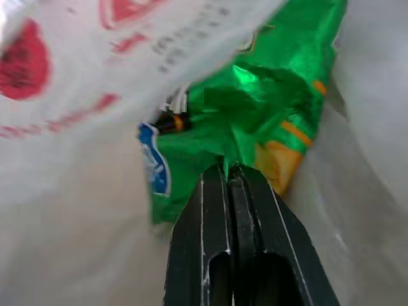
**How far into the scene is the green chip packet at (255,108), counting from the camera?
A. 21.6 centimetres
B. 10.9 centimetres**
B.

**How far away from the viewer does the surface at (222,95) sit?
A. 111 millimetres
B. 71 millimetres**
A.

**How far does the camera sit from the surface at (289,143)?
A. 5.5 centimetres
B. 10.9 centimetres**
B.

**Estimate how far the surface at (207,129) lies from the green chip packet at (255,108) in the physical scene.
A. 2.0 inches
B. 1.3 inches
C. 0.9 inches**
C.

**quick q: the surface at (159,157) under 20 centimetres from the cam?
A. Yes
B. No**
A.

